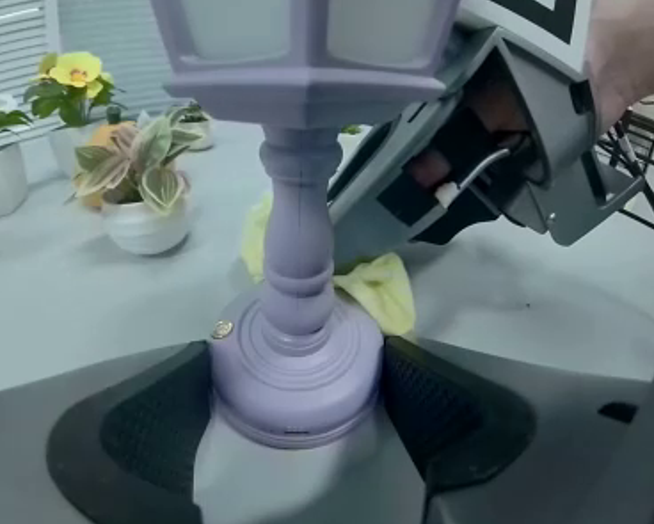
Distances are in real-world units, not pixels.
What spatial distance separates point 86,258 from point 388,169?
20.4 centimetres

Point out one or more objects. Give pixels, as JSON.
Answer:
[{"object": "lamp", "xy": [304, 18]}]

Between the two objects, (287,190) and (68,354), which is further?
(68,354)

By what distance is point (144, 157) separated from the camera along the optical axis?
12.6 cm

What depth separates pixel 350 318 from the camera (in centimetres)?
10.2

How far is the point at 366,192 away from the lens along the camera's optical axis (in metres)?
0.099

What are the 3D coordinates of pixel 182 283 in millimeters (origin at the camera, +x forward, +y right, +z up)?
(148, -86, -15)

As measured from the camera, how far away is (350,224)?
0.110 meters

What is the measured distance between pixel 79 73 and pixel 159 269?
0.860 ft

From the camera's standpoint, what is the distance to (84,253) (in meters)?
0.152

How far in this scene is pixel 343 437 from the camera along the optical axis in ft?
0.301

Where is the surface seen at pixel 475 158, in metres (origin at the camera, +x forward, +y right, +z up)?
(0.098, 0.062, 0.040)

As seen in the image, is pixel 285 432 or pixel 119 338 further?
pixel 119 338

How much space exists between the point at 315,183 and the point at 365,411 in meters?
0.082

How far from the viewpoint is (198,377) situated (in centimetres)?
8.1

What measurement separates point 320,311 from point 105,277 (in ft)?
0.491

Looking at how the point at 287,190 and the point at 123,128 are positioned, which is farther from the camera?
the point at 123,128

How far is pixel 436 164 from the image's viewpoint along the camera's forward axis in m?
0.094
